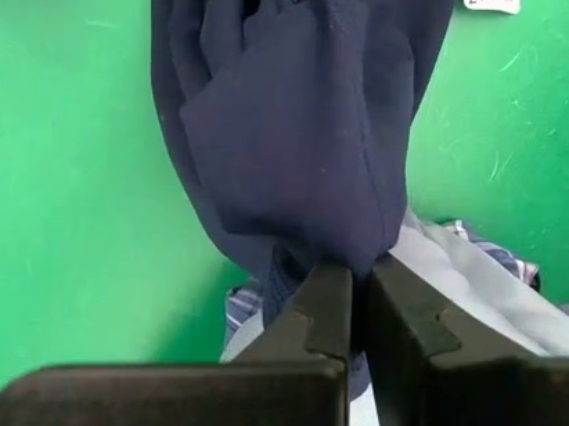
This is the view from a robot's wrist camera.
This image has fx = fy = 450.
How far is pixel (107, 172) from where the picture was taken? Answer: 0.285 m
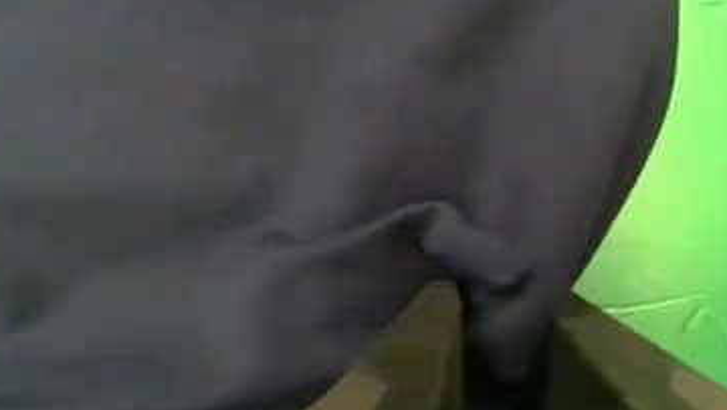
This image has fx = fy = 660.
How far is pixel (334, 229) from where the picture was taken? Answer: 0.106 m
